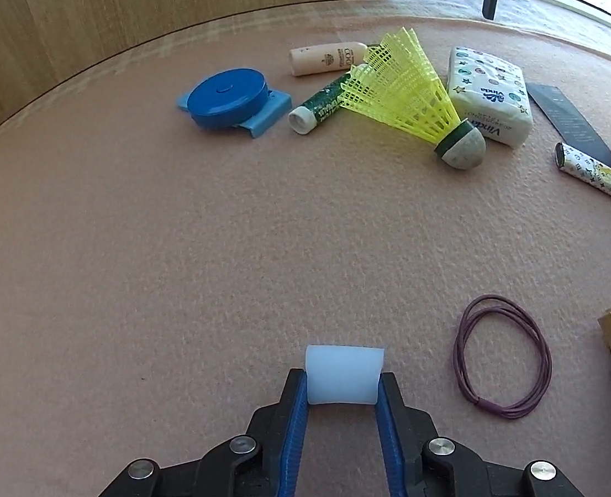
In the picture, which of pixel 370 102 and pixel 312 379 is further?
pixel 370 102

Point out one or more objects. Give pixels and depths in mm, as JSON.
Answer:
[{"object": "blue tape measure", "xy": [230, 99], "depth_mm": 183}, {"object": "tissue pack", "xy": [492, 94], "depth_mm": 165}, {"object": "small white cylinder", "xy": [344, 371], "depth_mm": 115}, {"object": "green-labelled tube", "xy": [321, 105], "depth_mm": 183}, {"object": "beige bottle", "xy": [326, 59], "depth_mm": 207}, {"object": "yellow shuttlecock", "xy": [406, 91], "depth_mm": 154}]

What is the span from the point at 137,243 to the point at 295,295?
9.1cm

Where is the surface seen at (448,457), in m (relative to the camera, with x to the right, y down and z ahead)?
(0.032, 0.047, 0.062)

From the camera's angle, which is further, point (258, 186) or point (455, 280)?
point (258, 186)

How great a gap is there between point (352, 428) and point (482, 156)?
14.7 cm

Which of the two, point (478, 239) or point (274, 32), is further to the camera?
point (274, 32)

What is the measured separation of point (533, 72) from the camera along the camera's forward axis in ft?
0.74

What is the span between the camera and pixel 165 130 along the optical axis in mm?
206

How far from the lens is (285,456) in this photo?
0.229 ft

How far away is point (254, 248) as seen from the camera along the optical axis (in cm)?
15.7

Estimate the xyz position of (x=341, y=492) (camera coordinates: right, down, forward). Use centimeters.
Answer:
(1.2, 9.2, 10.5)

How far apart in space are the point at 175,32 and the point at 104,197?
8.91 inches

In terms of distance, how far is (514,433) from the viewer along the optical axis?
0.11 metres

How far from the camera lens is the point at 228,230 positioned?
163 millimetres

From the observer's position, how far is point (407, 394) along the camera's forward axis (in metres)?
0.12

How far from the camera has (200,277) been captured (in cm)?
15.2

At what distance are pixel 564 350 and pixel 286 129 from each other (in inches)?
7.51
